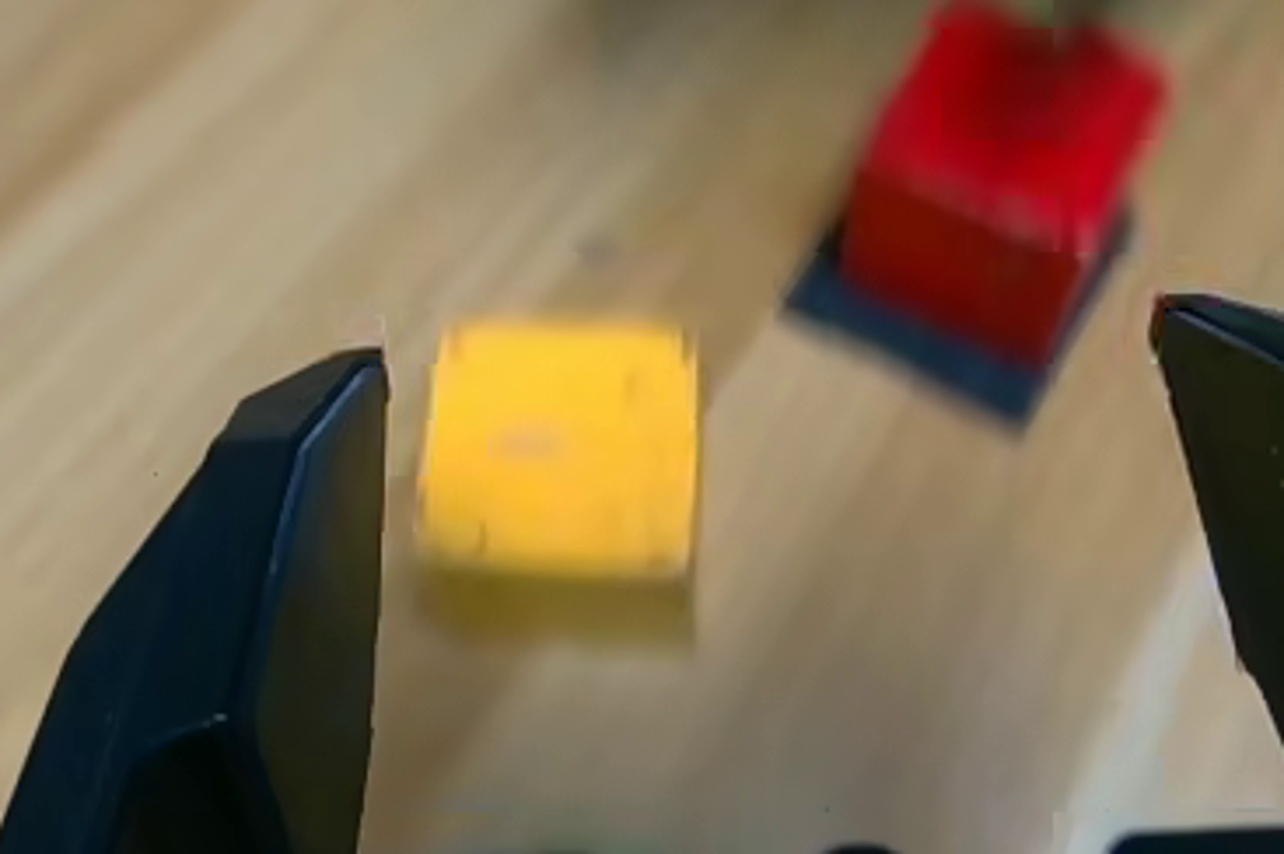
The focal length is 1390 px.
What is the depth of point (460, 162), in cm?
28.0
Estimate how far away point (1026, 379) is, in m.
0.246
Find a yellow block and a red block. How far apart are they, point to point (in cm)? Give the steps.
Yellow block: at (561, 428), depth: about 20.6 cm
Red block: at (1005, 148), depth: about 22.9 cm
Gap in the image plane: about 8.5 cm
Depth gap = 22.9 - 20.6 = 2.3 cm
Distance = sqrt(gap in the image plane^2 + depth gap^2) = sqrt(8.5^2 + 2.3^2) = 8.8 cm
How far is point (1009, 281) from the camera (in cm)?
23.3
